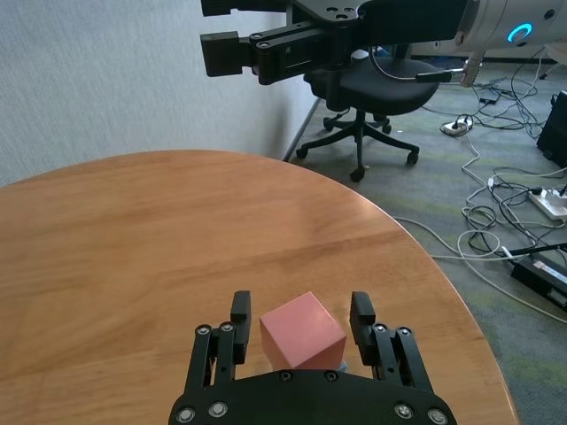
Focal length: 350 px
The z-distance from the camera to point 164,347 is 255mm.
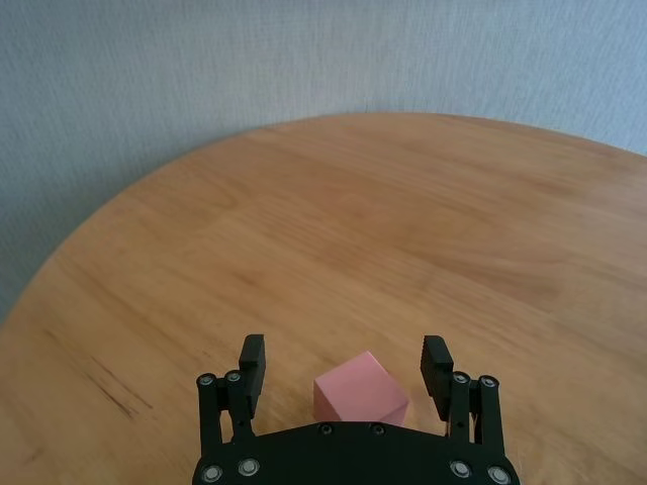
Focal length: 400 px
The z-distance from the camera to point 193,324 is 234mm.
